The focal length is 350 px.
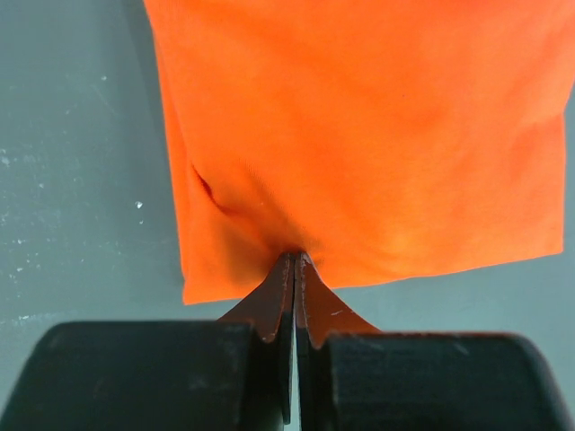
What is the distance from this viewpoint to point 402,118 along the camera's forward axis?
13.8 centimetres

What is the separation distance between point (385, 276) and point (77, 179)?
0.13 m

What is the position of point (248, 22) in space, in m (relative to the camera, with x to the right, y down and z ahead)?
(-0.014, -0.062, 0.112)

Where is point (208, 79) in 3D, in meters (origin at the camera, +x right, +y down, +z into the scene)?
(-0.028, -0.045, 0.116)

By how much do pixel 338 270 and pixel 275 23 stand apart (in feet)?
0.32

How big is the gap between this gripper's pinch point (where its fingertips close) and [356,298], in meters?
0.05

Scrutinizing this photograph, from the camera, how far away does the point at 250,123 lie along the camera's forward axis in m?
0.12

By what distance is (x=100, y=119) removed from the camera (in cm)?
12.1

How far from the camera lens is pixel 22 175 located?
11.9 centimetres

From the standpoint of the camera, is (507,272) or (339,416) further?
(507,272)

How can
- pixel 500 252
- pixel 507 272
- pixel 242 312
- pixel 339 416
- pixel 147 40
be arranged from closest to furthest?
1. pixel 339 416
2. pixel 242 312
3. pixel 147 40
4. pixel 500 252
5. pixel 507 272

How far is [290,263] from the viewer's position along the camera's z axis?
13.0 centimetres

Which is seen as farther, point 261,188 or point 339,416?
point 261,188

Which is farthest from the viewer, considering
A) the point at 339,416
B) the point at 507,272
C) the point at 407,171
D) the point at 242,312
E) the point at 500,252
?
the point at 507,272

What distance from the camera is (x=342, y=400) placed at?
0.099 ft

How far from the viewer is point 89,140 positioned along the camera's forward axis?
12.2cm

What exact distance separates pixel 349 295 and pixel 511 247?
82 mm

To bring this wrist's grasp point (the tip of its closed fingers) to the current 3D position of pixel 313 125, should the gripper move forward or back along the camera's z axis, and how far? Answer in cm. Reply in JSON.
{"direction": "back", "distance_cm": 1.9}

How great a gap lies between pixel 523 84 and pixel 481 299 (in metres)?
0.12

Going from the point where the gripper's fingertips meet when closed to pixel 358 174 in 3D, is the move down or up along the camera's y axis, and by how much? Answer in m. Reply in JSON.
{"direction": "up", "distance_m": 0.036}

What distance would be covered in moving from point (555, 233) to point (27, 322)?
0.789 feet

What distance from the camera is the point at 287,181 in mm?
133

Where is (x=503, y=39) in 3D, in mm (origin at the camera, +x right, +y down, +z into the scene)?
(86, -72, 142)

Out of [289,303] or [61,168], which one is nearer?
[289,303]

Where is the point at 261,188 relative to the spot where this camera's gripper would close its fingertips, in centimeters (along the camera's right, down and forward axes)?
(-1.2, -2.9, -1.9)

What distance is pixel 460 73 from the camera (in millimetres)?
141

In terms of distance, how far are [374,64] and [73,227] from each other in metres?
0.13
